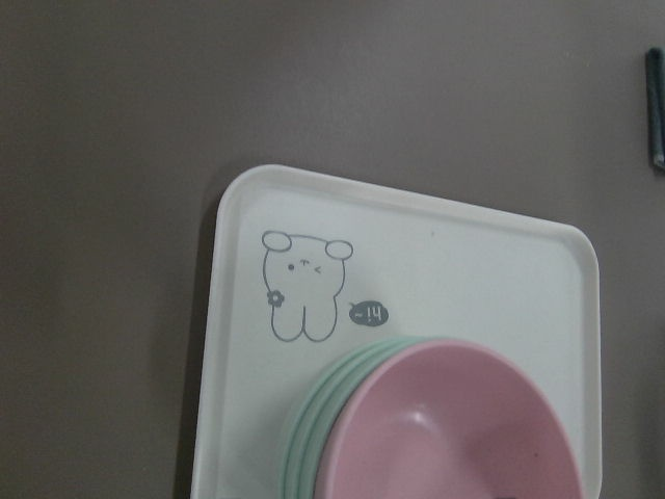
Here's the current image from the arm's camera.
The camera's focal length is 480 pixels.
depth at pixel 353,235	0.31 m
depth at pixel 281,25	0.30 m
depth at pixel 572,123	0.41 m
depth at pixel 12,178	0.23 m
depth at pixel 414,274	0.33 m
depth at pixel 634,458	0.40 m
